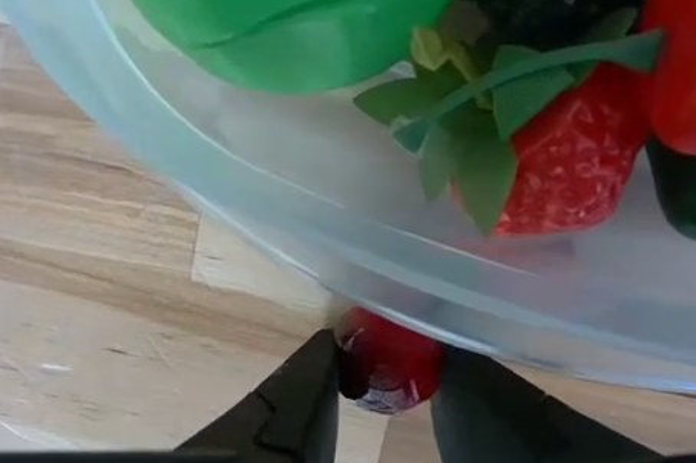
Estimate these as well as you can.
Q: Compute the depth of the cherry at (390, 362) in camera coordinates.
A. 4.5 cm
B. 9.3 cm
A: B
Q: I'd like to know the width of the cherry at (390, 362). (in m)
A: 0.020 m
